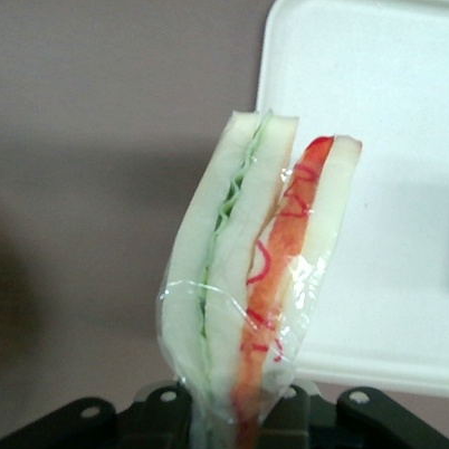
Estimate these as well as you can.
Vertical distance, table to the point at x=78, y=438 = 218 millimeters
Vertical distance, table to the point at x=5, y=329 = 0 millimeters
